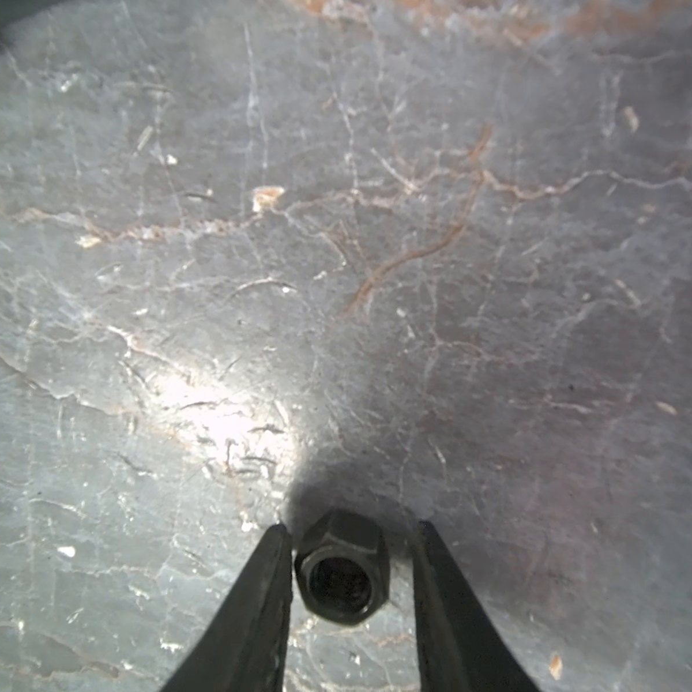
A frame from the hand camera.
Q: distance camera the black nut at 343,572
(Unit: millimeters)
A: I'd say 94 mm.
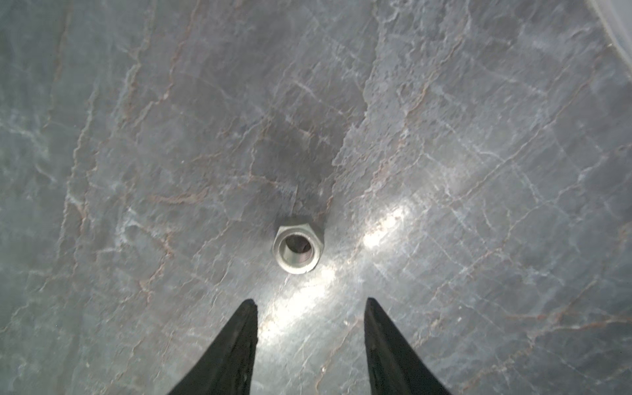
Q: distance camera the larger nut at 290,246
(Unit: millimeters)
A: I'd say 118 mm.
